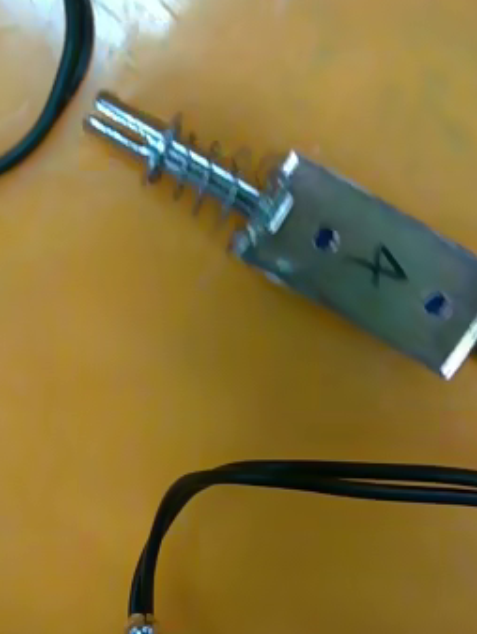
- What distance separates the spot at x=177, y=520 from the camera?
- About 10.9 centimetres.
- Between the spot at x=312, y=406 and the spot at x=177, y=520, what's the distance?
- About 2.7 centimetres.
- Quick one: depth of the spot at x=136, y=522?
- About 10.9 centimetres.
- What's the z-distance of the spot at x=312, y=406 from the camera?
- About 10.7 centimetres.
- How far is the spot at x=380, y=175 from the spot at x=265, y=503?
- About 4.9 centimetres.
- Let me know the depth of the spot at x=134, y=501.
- About 10.8 centimetres.
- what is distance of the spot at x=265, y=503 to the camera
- About 11.0 centimetres.
